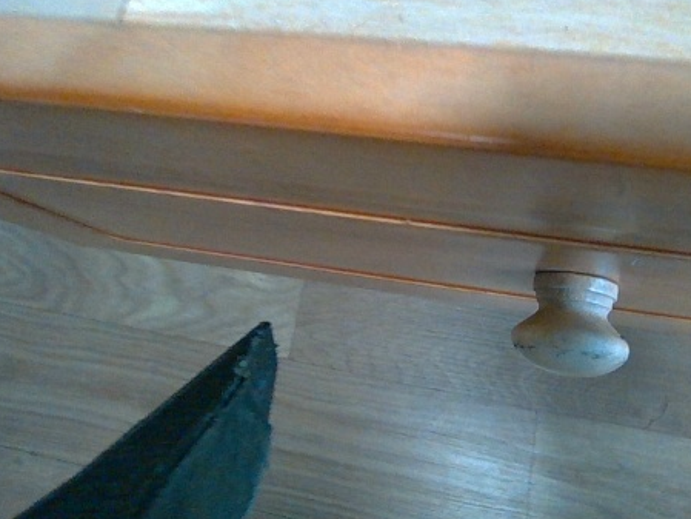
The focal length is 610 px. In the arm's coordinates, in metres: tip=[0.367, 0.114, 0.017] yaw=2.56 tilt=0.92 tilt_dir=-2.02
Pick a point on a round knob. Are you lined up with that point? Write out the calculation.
Round knob: pixel (571, 322)
Spot straight below the gripper: (530, 421)
Error right in the image ≈ 0.015 m
Error up in the image ≈ 0.006 m
Image right, in the arm's axes = (cos(yaw), sin(yaw)) = (cos(2.56), sin(2.56)) = (-0.836, 0.549)
Image up, in the arm's axes = (-sin(yaw), cos(yaw)) = (-0.549, -0.836)
Move = error right * image right + error up * image up = 0.015 * (-0.836, 0.549) + 0.006 * (-0.549, -0.836) = (-0.016, 0.003) m
New position = tip + move = (0.367, 0.114) + (-0.016, 0.003) = (0.351, 0.117) m
Length of the move = sqrt((-0.016)^2 + 0.003^2) = 0.016 m
Lined up (within 0.02 m)? 0.016 < 0.02, so yes
